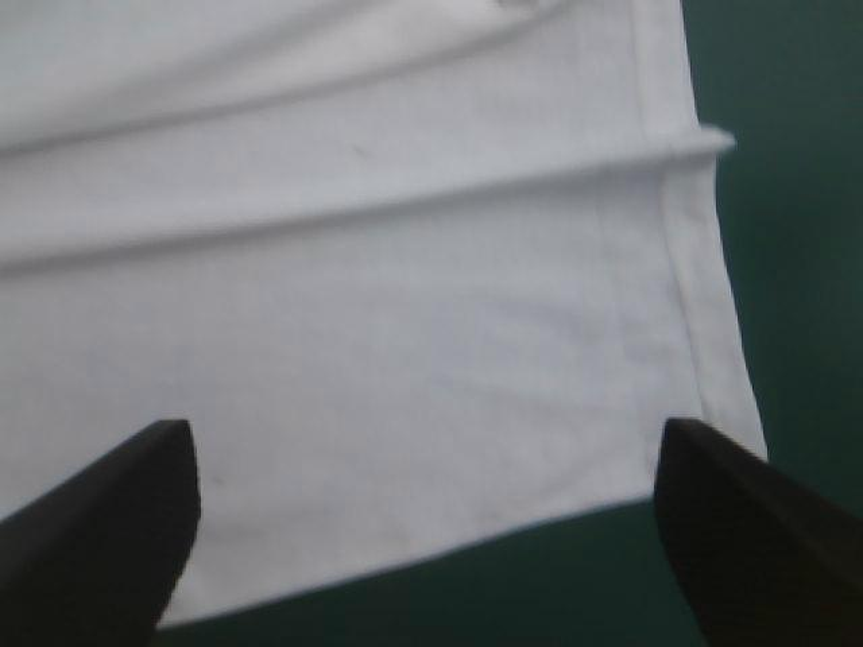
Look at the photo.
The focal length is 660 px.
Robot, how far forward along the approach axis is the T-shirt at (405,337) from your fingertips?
Along the tool axis, the T-shirt at (405,337) sits beyond the tool tip by 14.3 cm.
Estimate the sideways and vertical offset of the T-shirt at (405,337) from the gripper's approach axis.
The sideways and vertical offset from the gripper's axis to the T-shirt at (405,337) is 0.9 cm left and 4.1 cm down.
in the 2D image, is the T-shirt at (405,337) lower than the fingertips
No.
